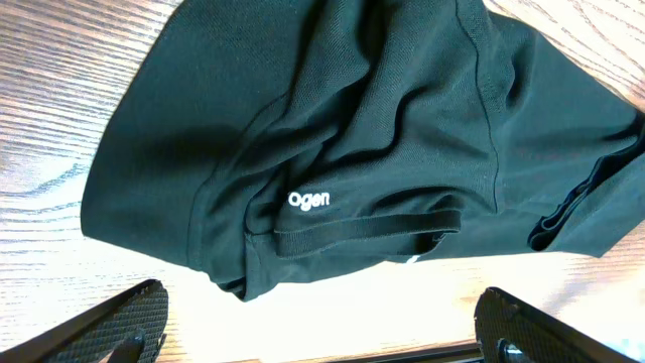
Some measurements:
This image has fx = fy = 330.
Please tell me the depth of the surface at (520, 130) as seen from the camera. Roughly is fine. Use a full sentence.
Along the camera's viewing axis, the surface at (520, 130) is 24 centimeters out.
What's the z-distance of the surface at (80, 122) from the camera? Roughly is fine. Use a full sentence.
The surface at (80, 122) is at a depth of 15 centimeters.
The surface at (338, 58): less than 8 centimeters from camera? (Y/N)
N
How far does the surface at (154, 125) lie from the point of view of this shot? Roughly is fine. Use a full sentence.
The range from the camera to the surface at (154, 125) is 16 centimeters.
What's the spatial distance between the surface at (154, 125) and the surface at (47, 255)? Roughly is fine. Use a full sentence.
The straight-line distance between the surface at (154, 125) and the surface at (47, 255) is 10 centimeters.
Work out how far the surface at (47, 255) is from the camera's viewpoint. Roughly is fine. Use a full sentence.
Relative to the camera, the surface at (47, 255) sits at a depth of 18 centimeters.
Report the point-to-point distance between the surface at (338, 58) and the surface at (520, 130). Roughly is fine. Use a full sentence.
The distance of the surface at (338, 58) from the surface at (520, 130) is about 16 centimeters.
